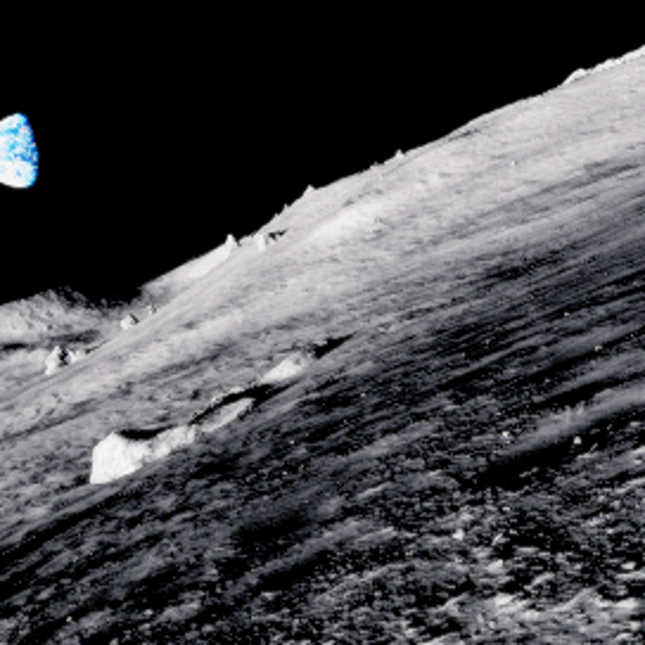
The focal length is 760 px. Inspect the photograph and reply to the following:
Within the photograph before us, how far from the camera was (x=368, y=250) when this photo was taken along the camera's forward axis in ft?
204

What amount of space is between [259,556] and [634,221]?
19.6 m

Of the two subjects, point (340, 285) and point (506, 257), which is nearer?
point (506, 257)

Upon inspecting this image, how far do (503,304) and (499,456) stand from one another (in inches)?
451

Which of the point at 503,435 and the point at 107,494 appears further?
the point at 107,494

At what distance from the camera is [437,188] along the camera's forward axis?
226ft

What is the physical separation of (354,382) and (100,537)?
5.42 meters

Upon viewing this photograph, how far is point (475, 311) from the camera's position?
17.7 m

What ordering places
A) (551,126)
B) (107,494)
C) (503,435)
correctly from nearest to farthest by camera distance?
(503,435) < (107,494) < (551,126)

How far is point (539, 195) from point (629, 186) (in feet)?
42.9

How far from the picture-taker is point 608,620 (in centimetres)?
227

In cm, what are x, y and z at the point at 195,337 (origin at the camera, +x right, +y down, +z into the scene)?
(-950, 68, 6489)

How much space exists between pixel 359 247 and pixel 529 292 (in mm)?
50722

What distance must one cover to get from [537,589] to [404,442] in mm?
3679

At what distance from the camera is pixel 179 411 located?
111 ft

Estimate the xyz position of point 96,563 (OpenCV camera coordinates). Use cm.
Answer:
(-213, 228, 881)

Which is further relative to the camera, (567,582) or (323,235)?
(323,235)

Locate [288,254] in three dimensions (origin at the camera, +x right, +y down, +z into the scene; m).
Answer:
(-3.19, -7.37, 81.11)

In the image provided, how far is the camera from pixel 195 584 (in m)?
5.44

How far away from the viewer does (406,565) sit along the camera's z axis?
361cm

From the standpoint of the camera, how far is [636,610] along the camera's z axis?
2.23m

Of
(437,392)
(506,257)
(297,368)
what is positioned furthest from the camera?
(506,257)

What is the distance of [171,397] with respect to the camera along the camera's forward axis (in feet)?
130
